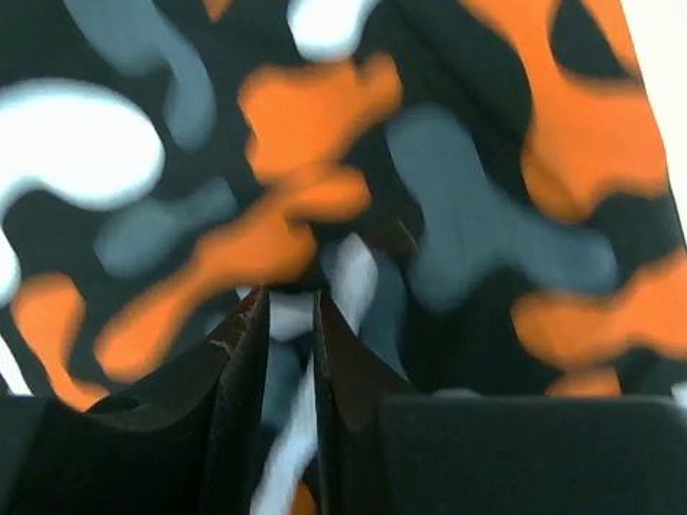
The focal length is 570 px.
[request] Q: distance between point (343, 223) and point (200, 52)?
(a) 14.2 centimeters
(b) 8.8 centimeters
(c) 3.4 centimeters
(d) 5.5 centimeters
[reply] d
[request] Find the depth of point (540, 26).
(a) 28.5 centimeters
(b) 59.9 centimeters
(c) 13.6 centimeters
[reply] c
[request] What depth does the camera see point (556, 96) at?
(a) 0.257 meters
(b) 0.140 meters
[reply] b
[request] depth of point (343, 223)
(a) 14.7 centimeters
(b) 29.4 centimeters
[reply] a
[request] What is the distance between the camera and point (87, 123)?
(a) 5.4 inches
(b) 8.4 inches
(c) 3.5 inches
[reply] a
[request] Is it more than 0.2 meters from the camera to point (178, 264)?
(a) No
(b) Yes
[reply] a
